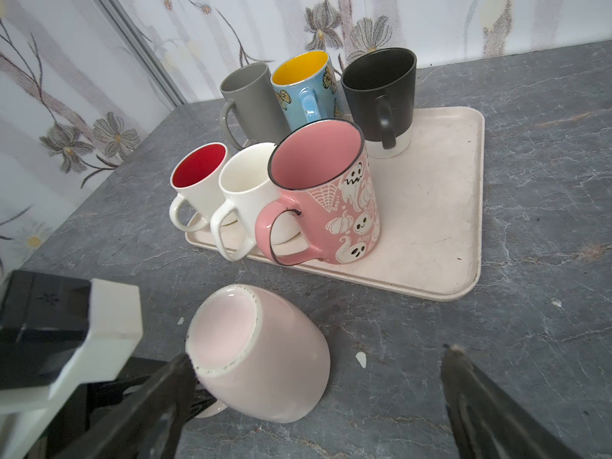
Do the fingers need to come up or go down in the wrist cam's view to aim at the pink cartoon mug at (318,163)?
up
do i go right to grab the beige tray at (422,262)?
Yes.
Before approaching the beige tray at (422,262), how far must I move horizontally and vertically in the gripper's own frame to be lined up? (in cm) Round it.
right by 11, down by 6
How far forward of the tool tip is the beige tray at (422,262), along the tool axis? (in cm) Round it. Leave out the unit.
15
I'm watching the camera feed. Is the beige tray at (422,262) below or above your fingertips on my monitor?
Above.
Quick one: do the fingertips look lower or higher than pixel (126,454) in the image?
Higher.
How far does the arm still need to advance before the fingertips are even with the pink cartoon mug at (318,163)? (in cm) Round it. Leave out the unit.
20
